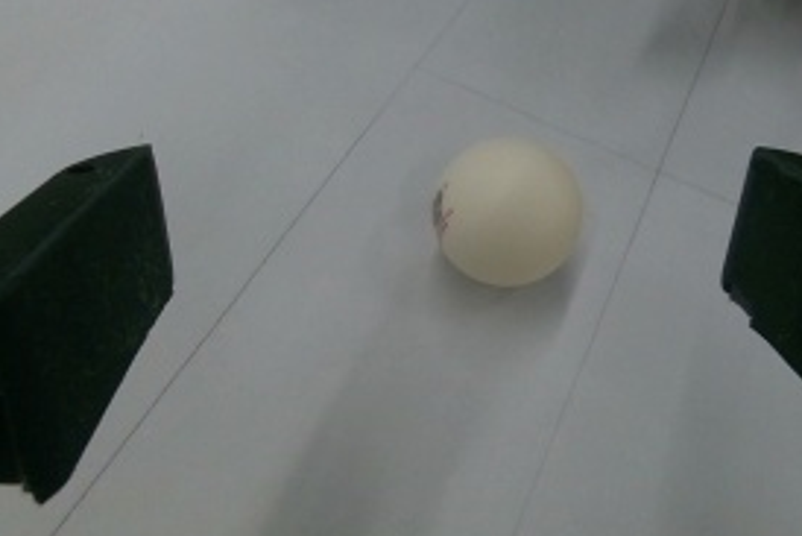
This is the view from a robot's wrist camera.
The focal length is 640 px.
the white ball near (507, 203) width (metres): 0.038
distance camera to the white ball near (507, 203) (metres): 0.157
